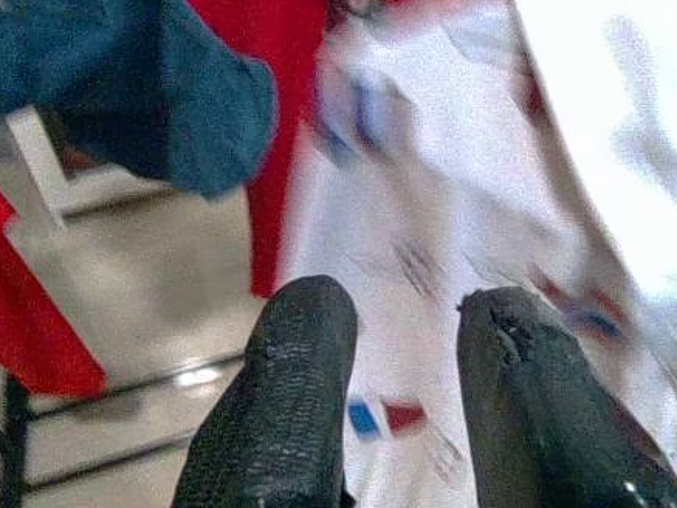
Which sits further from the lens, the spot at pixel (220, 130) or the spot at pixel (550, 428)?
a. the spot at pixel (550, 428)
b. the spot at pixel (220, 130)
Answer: b
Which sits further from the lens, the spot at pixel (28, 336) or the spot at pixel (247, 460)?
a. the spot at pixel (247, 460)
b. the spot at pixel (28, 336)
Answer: b
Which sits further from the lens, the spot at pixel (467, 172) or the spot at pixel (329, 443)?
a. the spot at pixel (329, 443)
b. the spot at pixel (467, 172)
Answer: b
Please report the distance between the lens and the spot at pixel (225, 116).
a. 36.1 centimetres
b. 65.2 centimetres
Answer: b
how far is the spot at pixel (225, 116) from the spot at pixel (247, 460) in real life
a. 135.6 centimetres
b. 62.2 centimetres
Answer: b
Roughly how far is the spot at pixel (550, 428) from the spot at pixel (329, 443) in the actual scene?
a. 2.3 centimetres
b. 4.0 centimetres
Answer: a
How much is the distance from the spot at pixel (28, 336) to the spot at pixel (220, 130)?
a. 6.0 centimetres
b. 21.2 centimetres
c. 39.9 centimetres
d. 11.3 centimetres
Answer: c
